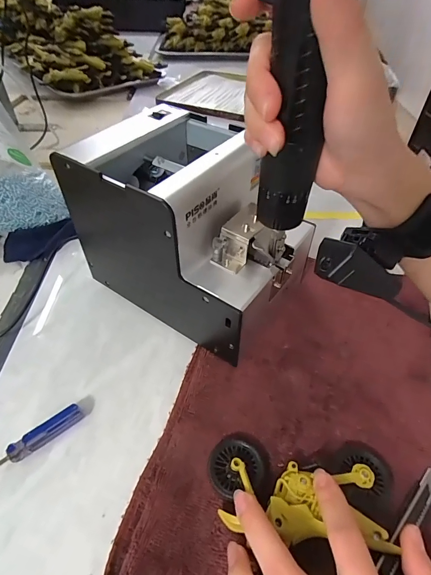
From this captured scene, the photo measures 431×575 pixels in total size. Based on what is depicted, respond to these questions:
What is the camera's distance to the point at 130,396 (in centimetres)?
28.3

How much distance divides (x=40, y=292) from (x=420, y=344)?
14.69 inches

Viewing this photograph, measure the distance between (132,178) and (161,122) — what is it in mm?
56

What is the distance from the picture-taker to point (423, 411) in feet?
0.861

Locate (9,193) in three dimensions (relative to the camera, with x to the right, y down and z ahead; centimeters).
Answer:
(-22.5, -10.3, 37.2)

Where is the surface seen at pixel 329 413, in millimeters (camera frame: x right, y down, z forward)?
(89, 98, 267)

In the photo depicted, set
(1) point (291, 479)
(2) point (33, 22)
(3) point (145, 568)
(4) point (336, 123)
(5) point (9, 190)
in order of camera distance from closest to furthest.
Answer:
1. (4) point (336, 123)
2. (3) point (145, 568)
3. (1) point (291, 479)
4. (5) point (9, 190)
5. (2) point (33, 22)

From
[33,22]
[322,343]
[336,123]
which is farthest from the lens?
[33,22]

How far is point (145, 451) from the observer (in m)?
0.252

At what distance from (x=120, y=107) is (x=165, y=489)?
0.735 meters

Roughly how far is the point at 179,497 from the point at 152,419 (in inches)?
2.49

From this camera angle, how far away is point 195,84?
0.767m

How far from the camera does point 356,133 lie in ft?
0.565

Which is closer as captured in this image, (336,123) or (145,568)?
(336,123)

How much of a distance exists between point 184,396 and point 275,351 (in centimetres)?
8.9

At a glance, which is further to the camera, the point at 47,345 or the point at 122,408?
the point at 47,345

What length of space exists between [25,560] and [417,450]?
0.896ft

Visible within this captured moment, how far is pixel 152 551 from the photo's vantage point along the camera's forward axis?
0.200 meters

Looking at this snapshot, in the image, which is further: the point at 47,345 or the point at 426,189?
the point at 47,345

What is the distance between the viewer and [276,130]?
183 millimetres

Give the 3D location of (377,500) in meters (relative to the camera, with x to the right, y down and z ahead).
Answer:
(0.106, 0.138, 0.221)

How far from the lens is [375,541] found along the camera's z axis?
0.204 metres

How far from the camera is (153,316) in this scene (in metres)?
0.327
